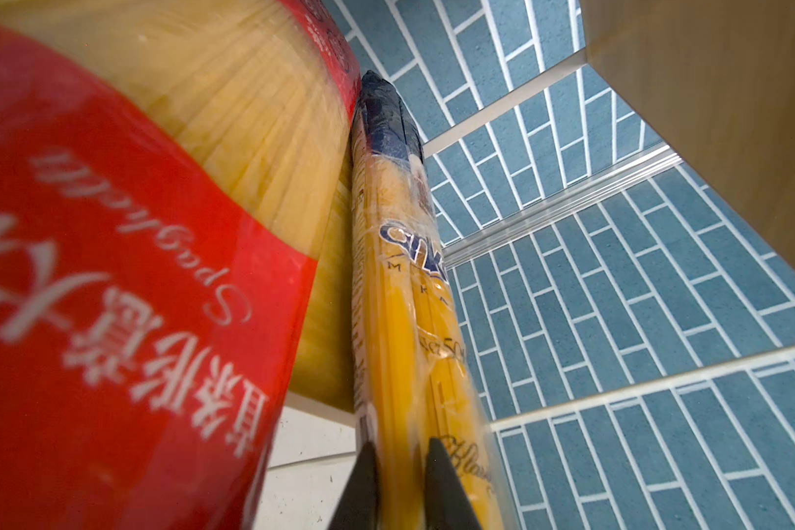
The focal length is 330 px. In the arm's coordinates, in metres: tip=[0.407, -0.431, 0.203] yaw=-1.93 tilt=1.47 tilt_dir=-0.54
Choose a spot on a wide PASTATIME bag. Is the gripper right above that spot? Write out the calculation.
Wide PASTATIME bag: at (148, 103)
Going straight down, the gripper lands at: (402, 443)
Gap right in the image: about -0.096 m
Gap up in the image: about 0.030 m
Image right, in the arm's axes = (cos(yaw), sin(yaw)) = (cos(-1.93), sin(-1.93)) = (-0.352, -0.936)
Image up, in the arm's axes = (-sin(yaw), cos(yaw)) = (0.936, -0.352)
Move = gap right * image right + gap up * image up = -0.096 * (-0.352, -0.936) + 0.030 * (0.936, -0.352) = (0.062, 0.079) m
New position = tip + move = (0.407, -0.431) + (0.062, 0.079) = (0.469, -0.352) m
Distance to move = sqrt(0.062^2 + 0.079^2) = 0.100 m
Lined up (within 0.02 m)? 0.100 >= 0.02, so no
